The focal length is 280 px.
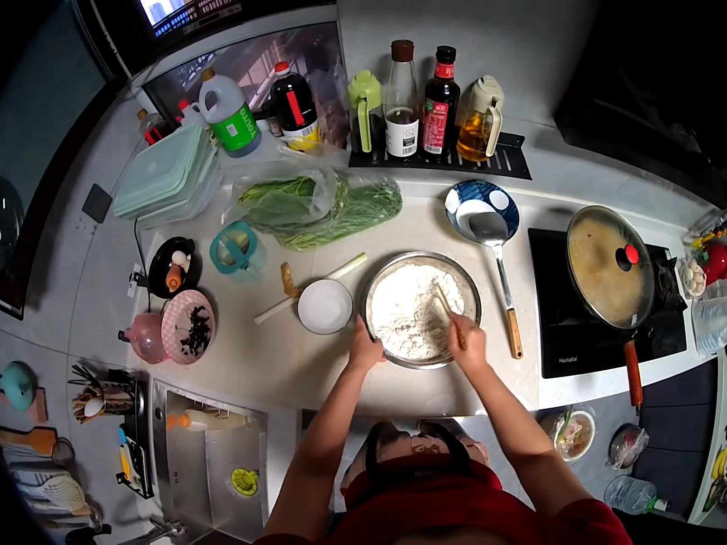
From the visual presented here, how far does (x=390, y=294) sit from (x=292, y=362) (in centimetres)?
29.7

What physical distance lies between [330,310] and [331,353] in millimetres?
114

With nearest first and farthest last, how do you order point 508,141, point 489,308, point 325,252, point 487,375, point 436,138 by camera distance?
point 487,375
point 436,138
point 508,141
point 489,308
point 325,252

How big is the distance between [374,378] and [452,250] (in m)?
0.39

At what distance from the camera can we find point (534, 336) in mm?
610

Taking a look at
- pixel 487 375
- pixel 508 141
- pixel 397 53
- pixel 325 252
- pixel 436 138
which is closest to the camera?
pixel 397 53

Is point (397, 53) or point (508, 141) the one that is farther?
point (508, 141)

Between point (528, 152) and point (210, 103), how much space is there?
82.3 centimetres

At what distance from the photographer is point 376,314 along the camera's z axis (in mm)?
668

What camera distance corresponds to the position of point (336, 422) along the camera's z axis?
1.340ft

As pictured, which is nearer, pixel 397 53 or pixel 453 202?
pixel 397 53

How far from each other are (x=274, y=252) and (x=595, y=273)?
0.85 m

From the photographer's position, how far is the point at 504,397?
0.40 meters

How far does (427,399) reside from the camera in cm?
58.9

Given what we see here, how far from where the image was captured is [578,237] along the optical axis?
529mm

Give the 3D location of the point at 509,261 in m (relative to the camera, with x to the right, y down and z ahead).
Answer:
(0.408, -0.030, 0.707)

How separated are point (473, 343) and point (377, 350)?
0.18m

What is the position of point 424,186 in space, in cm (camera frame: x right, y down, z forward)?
(16.5, -23.8, 73.3)

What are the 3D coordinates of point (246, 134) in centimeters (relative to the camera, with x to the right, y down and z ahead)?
(-33.1, -37.8, 65.7)

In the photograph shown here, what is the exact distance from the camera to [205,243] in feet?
2.65

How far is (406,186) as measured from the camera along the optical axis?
74.4cm

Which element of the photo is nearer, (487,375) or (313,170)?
(487,375)

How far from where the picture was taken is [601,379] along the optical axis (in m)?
0.53
